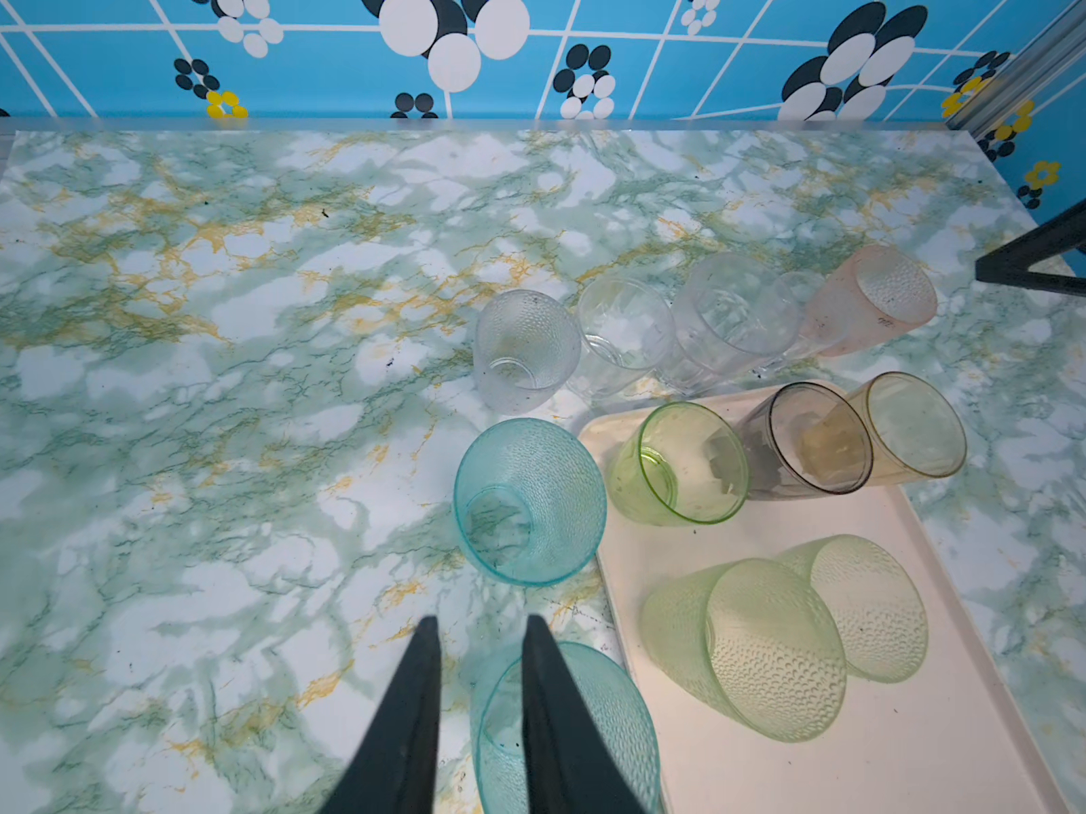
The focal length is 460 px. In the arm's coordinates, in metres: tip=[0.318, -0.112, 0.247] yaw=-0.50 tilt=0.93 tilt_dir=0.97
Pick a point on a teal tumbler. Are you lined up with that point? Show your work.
Teal tumbler: at (525, 527)
Going straight down, the gripper lands at: (427, 625)
Gap right in the picture: about 0.070 m
Gap up in the picture: about 0.060 m
Picture right, in the arm's axes = (cos(yaw), sin(yaw)) = (cos(-0.50), sin(-0.50)) = (0.878, -0.479)
Picture up, in the arm's axes = (-sin(yaw), cos(yaw)) = (0.479, 0.878)
Move = gap right * picture right + gap up * picture up = 0.070 * (0.878, -0.479) + 0.060 * (0.479, 0.878) = (0.090, 0.019) m
New position = tip + move = (0.318, -0.112) + (0.090, 0.019) = (0.408, -0.093) m
Length of the move = sqrt(0.090^2 + 0.019^2) = 0.092 m
Lined up (within 0.02 m)? 0.092 >= 0.02, so no
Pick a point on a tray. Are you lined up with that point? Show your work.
Tray: at (928, 744)
Going straight down, the gripper lands at: (427, 625)
Gap right in the picture: about 0.342 m
Gap up in the picture: about -0.073 m
Picture right, in the arm's axes = (cos(yaw), sin(yaw)) = (cos(-0.50), sin(-0.50)) = (0.878, -0.479)
Picture up, in the arm's axes = (-sin(yaw), cos(yaw)) = (0.479, 0.878)
Move = gap right * picture right + gap up * picture up = 0.342 * (0.878, -0.479) + (-0.073) * (0.479, 0.878) = (0.265, -0.228) m
New position = tip + move = (0.318, -0.112) + (0.265, -0.228) = (0.583, -0.340) m
Length of the move = sqrt(0.265^2 + (-0.228)^2) = 0.350 m
Lined up (within 0.02 m)? 0.350 >= 0.02, so no
